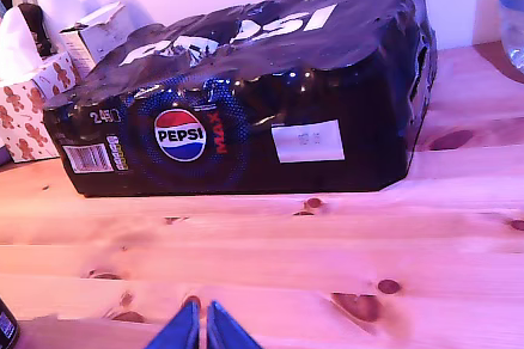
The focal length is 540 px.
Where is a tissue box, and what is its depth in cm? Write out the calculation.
Position in the image: (13, 103)
Edge pixels: (24, 76), (54, 157)
Size in pixels = √((54 - 24)² + (157 - 76)²) = 86 px
True size ≈ 12.5 cm
Depth = focal length × true size / size in pixels = 540 × 12.5 / 86 = 78.5 cm
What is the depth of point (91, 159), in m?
0.620
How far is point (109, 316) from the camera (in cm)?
46.6
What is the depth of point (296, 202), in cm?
50.7
